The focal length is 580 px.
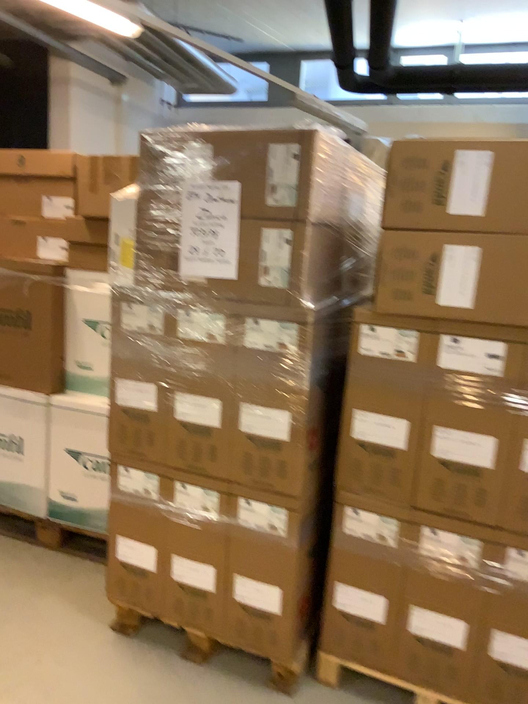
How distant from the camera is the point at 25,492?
2.90 metres

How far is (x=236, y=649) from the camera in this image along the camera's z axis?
2211 mm

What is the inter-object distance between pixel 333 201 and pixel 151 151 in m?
0.63

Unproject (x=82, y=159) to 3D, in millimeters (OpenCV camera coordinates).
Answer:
(-796, -815, 2578)

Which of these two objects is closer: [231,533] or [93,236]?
[231,533]

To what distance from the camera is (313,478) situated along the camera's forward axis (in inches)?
85.2

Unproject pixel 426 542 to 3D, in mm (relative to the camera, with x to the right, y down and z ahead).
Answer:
(527, 638, 1888)

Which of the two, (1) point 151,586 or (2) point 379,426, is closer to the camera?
(2) point 379,426

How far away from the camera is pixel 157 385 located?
6.68ft

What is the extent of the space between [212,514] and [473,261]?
1.21 m

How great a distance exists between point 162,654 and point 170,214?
63.5 inches

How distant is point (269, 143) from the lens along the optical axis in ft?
5.75

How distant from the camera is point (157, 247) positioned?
6.40 feet

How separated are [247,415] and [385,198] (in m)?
0.81

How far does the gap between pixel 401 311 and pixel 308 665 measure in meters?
1.39

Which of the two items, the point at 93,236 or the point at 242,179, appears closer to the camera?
the point at 242,179

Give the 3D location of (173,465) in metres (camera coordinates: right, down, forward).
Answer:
(-0.32, 0.43, 2.07)

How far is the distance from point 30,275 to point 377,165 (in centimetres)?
173

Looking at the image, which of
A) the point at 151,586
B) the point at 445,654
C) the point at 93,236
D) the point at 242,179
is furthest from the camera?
the point at 93,236

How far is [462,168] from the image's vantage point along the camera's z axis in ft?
5.49

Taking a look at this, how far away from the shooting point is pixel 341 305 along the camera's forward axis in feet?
6.74

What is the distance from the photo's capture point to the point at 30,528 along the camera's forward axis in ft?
9.59

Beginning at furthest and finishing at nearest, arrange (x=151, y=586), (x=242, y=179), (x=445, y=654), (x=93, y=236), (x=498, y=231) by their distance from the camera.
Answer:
(x=93, y=236) → (x=151, y=586) → (x=445, y=654) → (x=242, y=179) → (x=498, y=231)
